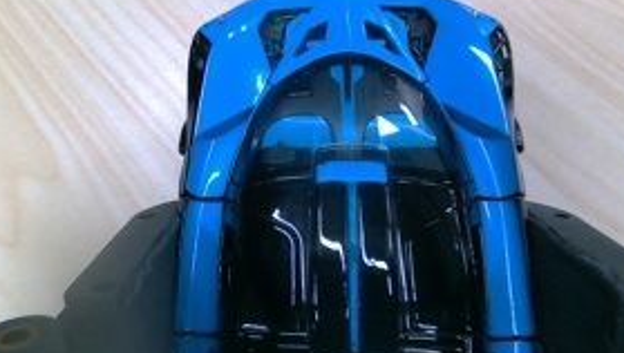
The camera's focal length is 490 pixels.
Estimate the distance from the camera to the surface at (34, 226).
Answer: Somewhere near 14.5 centimeters.
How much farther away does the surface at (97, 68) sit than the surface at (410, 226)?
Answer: That's about 9.2 centimeters.
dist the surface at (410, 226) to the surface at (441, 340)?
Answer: That's roughly 1.8 centimeters.
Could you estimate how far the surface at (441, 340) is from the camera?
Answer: About 7.2 centimeters.
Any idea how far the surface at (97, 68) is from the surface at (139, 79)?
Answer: About 1.7 centimeters.
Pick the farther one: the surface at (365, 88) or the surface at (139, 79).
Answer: I think the surface at (139, 79).
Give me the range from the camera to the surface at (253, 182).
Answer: Roughly 8.1 centimeters.
